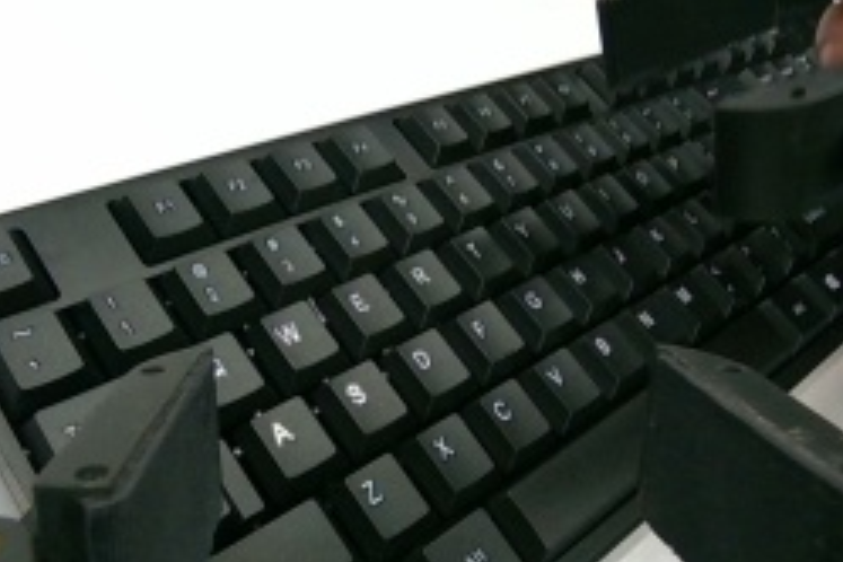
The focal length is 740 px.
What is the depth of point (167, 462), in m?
0.081
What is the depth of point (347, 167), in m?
0.189
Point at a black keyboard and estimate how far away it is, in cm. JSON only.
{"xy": [435, 265], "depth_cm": 17.9}
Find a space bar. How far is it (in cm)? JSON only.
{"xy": [553, 506], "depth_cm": 15.5}
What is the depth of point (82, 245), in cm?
15.5
